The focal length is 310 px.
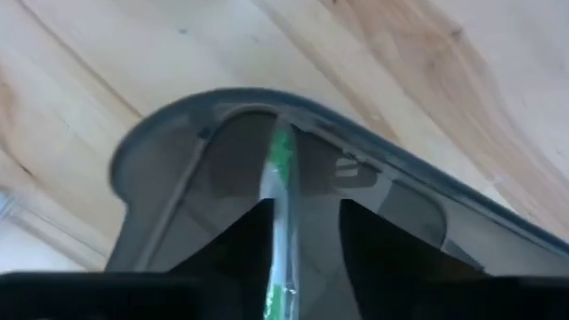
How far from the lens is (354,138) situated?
0.419ft

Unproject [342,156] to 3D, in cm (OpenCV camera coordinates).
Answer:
(2.4, -0.2, 13.0)

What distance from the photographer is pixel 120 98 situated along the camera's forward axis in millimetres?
115

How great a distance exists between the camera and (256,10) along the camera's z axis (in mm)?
111

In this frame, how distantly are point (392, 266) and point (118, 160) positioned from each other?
0.108 m

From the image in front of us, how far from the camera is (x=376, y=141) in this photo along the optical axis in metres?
0.129

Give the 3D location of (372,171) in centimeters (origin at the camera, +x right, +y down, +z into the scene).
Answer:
(3.8, 0.5, 13.3)

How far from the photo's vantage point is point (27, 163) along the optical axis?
11.8 cm

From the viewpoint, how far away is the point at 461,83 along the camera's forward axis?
12.5 centimetres

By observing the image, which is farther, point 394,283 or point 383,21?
point 383,21

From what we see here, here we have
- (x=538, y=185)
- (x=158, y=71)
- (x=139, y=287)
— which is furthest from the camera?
(x=538, y=185)

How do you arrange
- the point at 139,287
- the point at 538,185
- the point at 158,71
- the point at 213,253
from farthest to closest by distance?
the point at 538,185 > the point at 158,71 > the point at 213,253 > the point at 139,287

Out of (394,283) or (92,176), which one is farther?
(92,176)

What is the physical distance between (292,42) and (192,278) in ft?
0.328

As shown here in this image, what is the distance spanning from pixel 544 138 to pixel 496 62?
1.68 inches

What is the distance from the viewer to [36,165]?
11.9 centimetres

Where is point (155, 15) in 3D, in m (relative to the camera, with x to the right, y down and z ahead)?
(-0.047, -0.052, 0.109)

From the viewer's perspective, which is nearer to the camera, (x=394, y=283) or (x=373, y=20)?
(x=394, y=283)

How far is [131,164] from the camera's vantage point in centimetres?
12.2

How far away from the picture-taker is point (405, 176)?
13.4cm

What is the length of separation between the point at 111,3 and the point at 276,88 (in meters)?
0.066

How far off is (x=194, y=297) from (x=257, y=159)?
0.305 feet
